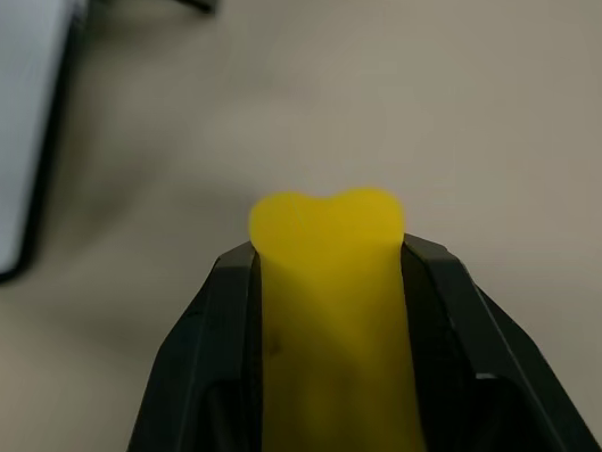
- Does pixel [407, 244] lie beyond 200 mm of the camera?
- No
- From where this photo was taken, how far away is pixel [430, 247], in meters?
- Approximately 0.087 m
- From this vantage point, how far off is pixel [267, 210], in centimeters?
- Approximately 9.4 cm
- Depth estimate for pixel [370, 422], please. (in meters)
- Approximately 0.079 m
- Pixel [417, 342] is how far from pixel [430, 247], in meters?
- Approximately 0.018 m
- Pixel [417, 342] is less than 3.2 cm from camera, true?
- No
